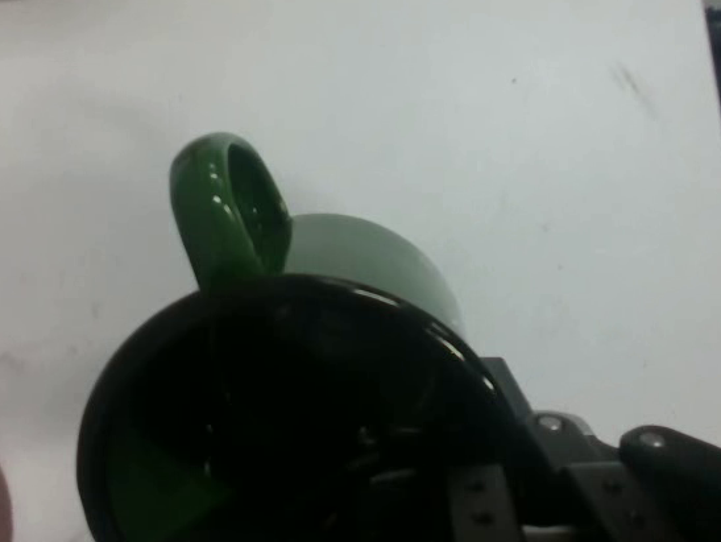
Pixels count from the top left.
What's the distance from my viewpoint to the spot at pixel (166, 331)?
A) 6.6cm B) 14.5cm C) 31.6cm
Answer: B) 14.5cm
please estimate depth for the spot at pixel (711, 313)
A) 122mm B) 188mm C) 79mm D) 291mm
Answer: D) 291mm
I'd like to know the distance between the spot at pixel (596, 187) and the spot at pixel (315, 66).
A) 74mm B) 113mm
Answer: B) 113mm
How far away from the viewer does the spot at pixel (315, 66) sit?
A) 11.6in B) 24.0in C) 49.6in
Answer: A) 11.6in
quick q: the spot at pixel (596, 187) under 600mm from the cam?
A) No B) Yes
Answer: B) Yes
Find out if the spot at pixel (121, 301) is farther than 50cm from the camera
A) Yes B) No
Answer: B) No
